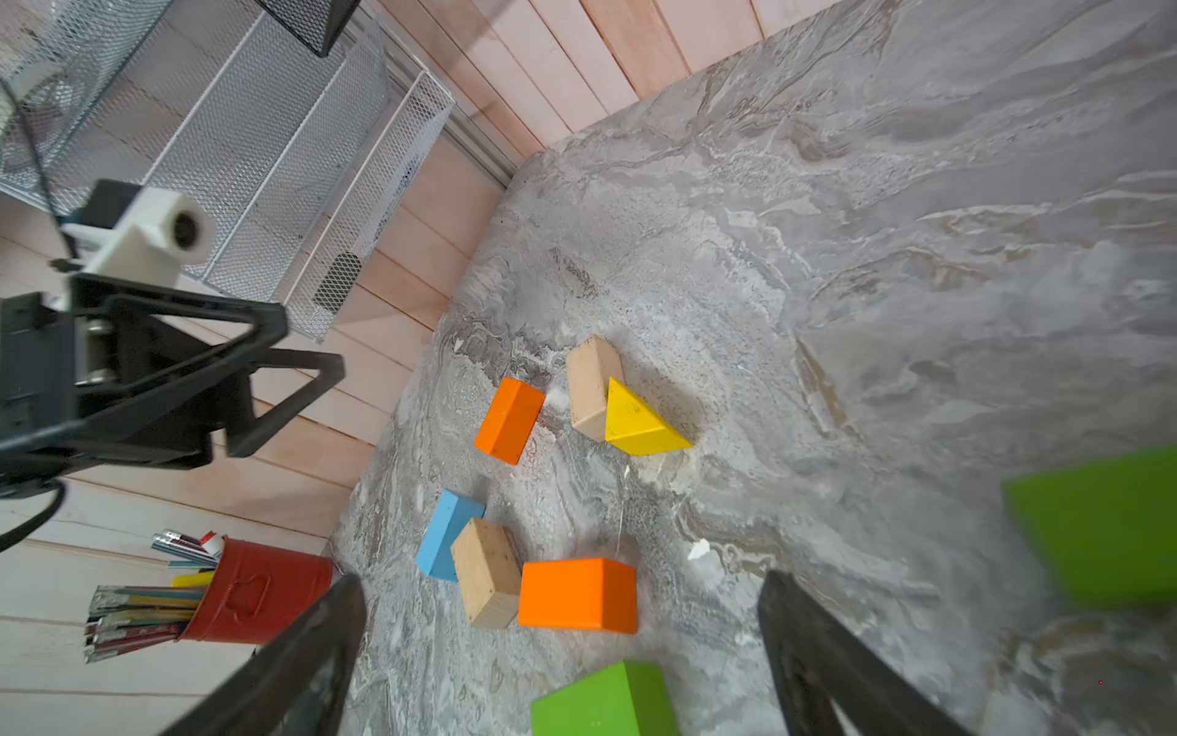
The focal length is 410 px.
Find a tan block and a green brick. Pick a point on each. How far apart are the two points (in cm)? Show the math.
Tan block: pixel (594, 361), depth: about 27.2 cm
Green brick: pixel (618, 703), depth: about 17.1 cm
Difference in the image plane: about 13.3 cm
Depth difference = 27.2 - 17.1 = 10.1 cm
Straight-line distance = sqrt(difference in the image plane^2 + depth difference^2) = sqrt(13.3^2 + 10.1^2) = 16.7 cm
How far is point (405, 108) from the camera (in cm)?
49.9
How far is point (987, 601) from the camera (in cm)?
13.3
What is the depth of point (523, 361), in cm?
39.4
